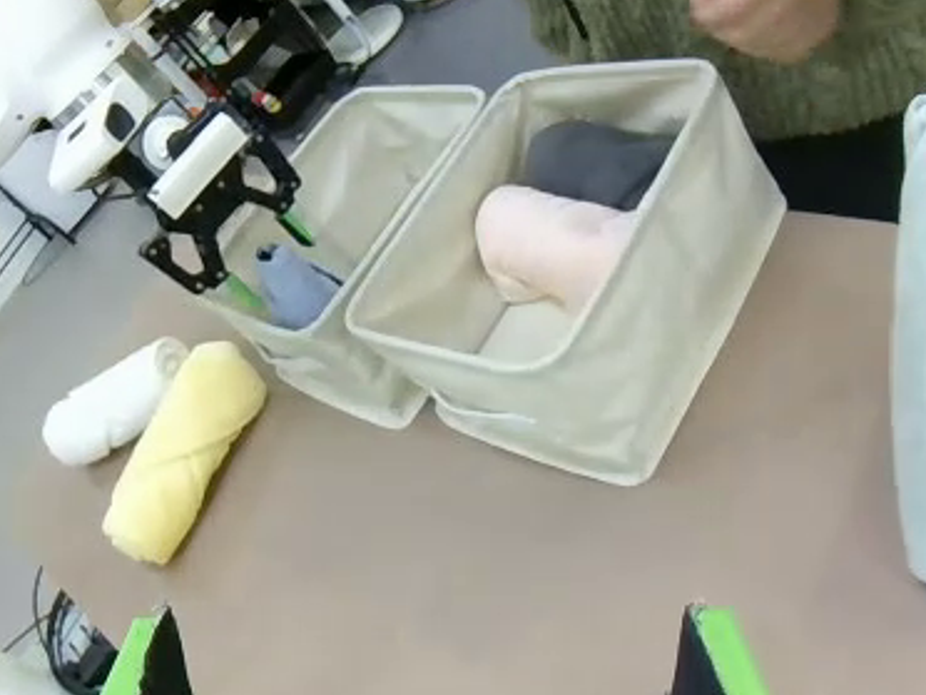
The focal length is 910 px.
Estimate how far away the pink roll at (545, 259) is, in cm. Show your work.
Physical size ≈ 8.3 cm
Endpoints: (537, 296), (561, 197)
Size in pixels = √((561 - 537)² + (296 - 197)²) = 102 px
Distance from the camera = focal length · physical size / size in pixels = 910 · 8.3 / 102 = 74.0 cm
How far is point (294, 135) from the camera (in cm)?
331.4
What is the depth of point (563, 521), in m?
0.64
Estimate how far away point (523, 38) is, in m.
2.81
